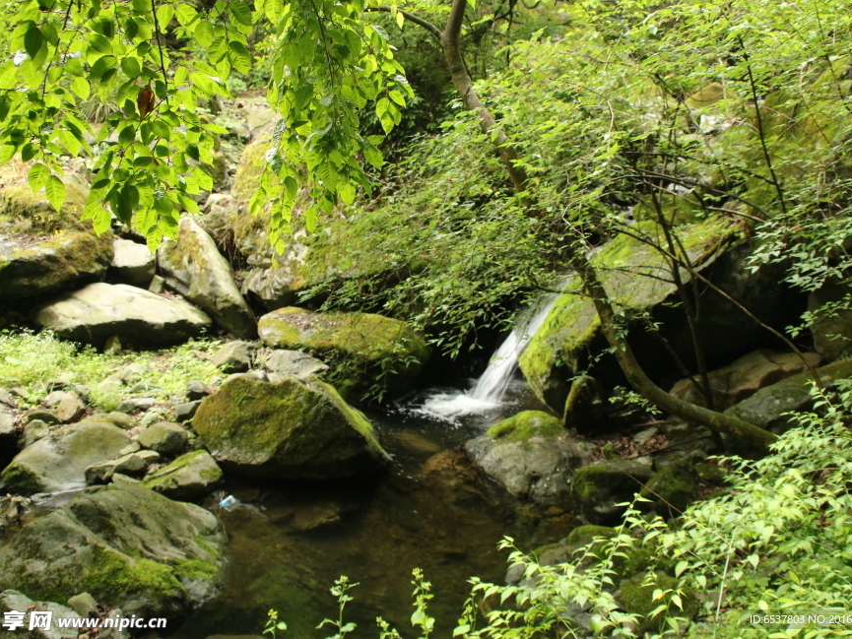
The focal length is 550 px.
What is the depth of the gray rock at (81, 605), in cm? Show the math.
Opposite edges: (67, 604), (97, 604)
Real span ~ 19.4 cm
Apparent span = 97 - 67 = 30 px
Depth = focal length * real span / apparent span = 550 * 19.4 / 30 = 355.7 cm
